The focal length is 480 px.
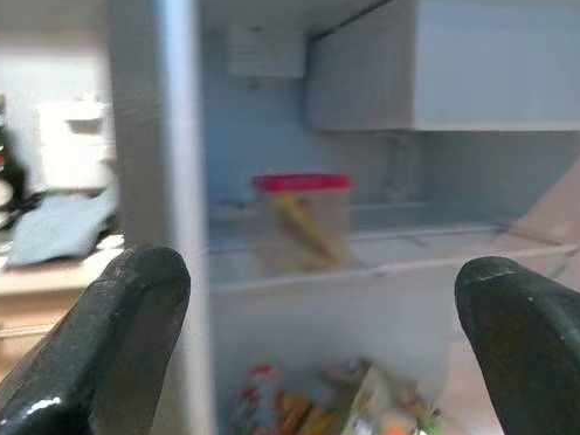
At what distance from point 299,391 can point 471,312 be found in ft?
1.282

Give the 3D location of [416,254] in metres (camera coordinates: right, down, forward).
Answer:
(0.113, 0.033, 0.426)

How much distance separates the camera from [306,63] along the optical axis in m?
0.555

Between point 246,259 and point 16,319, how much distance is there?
15.44 inches

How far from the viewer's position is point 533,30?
0.367 meters

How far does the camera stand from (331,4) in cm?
42.2

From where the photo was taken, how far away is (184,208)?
0.221 metres

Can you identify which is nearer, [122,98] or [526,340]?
[526,340]

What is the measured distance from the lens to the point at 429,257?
0.416 metres

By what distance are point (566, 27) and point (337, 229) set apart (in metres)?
0.241

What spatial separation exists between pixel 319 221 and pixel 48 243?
1.377ft

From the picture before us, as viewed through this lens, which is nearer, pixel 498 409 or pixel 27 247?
pixel 498 409

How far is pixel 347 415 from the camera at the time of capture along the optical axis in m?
0.390

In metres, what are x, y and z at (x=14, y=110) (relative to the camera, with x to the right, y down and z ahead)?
(-0.613, -0.238, 1.053)

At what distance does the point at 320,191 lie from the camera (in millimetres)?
353

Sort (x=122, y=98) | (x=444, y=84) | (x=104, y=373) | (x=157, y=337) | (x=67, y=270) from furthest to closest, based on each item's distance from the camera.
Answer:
(x=67, y=270)
(x=444, y=84)
(x=122, y=98)
(x=157, y=337)
(x=104, y=373)

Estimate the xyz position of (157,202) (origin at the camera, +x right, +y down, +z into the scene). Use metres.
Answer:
(-0.060, -0.007, 0.214)

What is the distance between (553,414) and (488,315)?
0.023m

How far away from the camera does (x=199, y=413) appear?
238 mm

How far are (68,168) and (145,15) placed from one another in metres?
0.769

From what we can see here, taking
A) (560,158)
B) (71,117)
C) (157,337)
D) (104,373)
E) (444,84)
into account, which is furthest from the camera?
(71,117)

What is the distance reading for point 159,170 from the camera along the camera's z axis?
212 millimetres

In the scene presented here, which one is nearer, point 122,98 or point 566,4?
point 122,98
